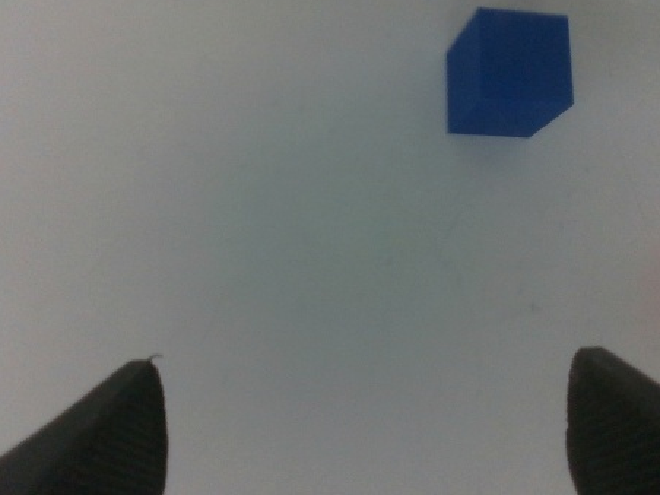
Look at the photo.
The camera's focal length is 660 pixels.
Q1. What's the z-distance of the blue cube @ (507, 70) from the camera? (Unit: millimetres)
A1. 336mm

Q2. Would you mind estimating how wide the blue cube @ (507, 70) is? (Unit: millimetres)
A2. 70mm

